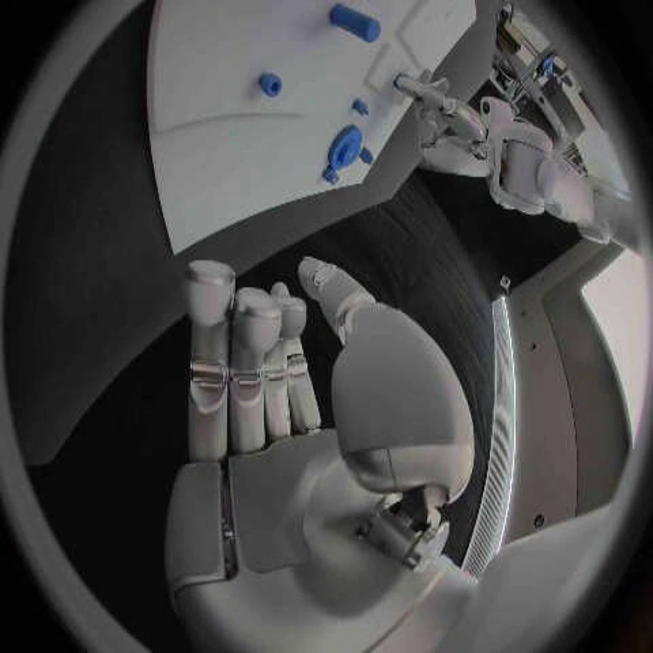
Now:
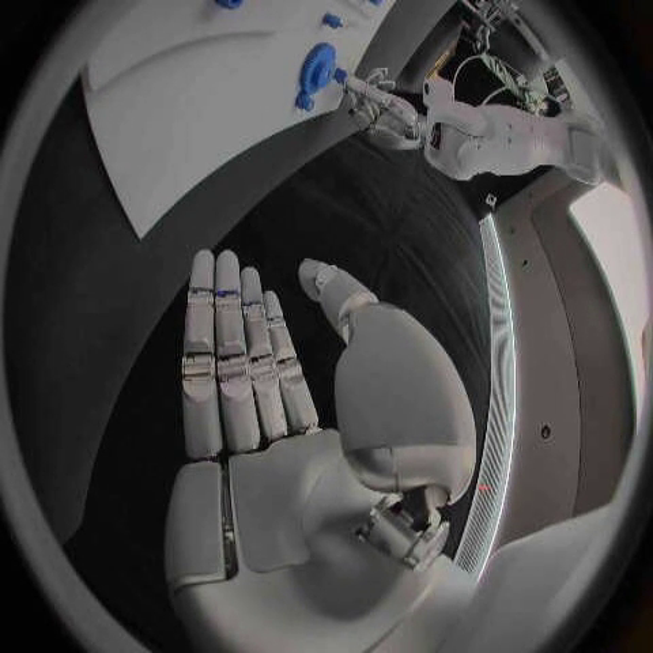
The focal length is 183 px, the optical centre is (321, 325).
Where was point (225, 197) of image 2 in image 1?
[250, 243]
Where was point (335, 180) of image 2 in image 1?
[355, 244]
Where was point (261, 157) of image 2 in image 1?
[287, 215]
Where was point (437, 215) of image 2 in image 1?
[449, 291]
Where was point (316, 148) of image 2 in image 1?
[338, 214]
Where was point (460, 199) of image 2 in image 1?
[474, 279]
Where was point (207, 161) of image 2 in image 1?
[239, 211]
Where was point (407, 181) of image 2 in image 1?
[424, 255]
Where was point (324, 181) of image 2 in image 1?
[345, 243]
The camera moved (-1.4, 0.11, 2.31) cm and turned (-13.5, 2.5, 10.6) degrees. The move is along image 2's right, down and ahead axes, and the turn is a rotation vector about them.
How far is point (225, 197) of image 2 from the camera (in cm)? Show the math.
Match in image 1: (250, 243)
Lens distortion: too large to triangulate
Estimated depth ≈ 20.2 cm
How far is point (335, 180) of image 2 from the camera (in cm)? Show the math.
Match in image 1: (355, 244)
Lens distortion: too large to triangulate
Estimated depth ≈ 88.3 cm
